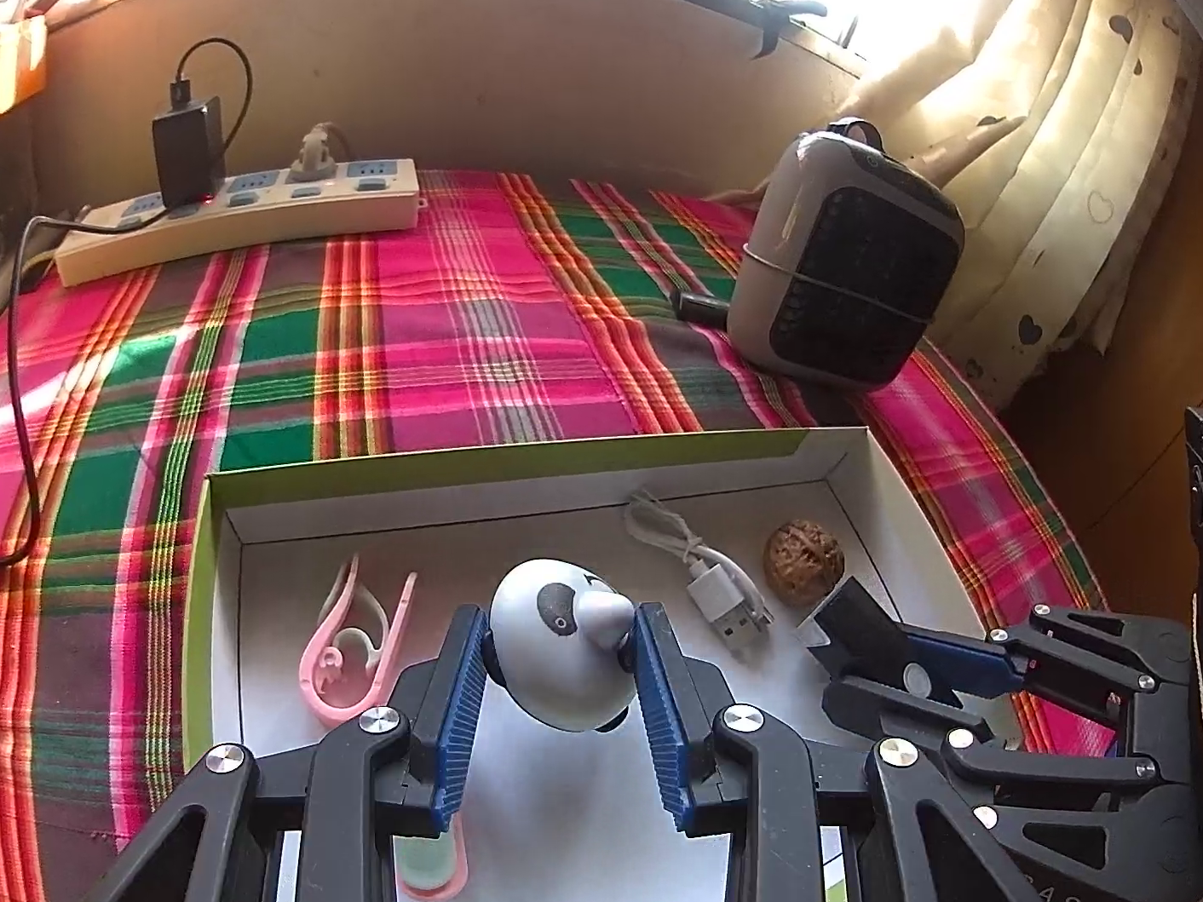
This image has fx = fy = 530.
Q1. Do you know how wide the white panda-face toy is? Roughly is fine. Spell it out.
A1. One inch.

